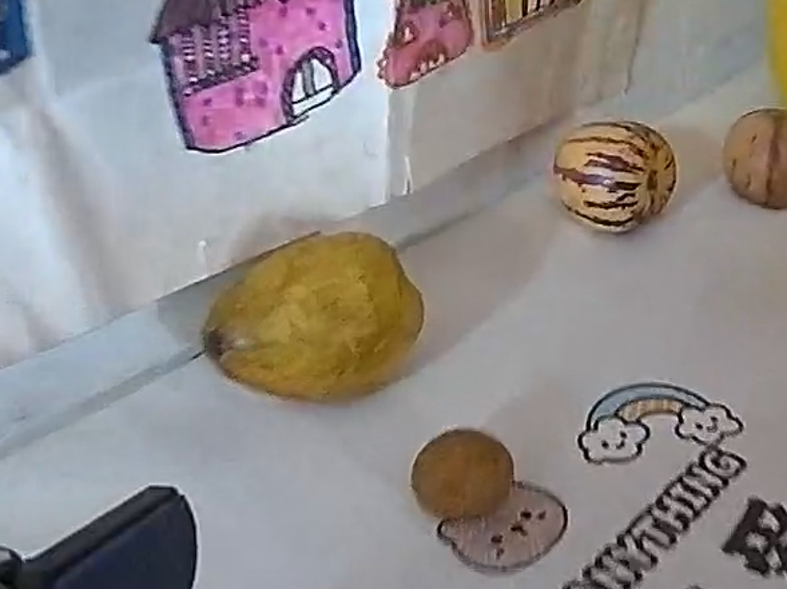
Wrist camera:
Query: Assuming identical actual sizes, which would cover fewer pixels: the small brown fruit at (462,470) or the brown nut at (772,160)?
Result: the brown nut
Query: If you reflected this image in a mirror held along its bottom edge, would the reflection show the brown nut at (772,160) to the left or right of the striped fruit at (616,176)?
Result: right
Query: Suppose the picture is reflected across a vertical line. Would the brown nut at (772,160) then sit to the left or right of the big yellow fruit at (316,317)?
Result: left
Query: Sorting by position in the frame with the highest in the image listed first, which of the big yellow fruit at (316,317) or the small brown fruit at (462,470) comes first?
Result: the big yellow fruit
Query: Would the brown nut at (772,160) need a longer hook than the big yellow fruit at (316,317) to pull it in to the camera?
Result: yes
Query: Placing cropped thumbnails of the small brown fruit at (462,470) and the striped fruit at (616,176) side by side in their original left-to-right order, which would be at the left end, the striped fruit at (616,176) or the small brown fruit at (462,470)?
Result: the small brown fruit
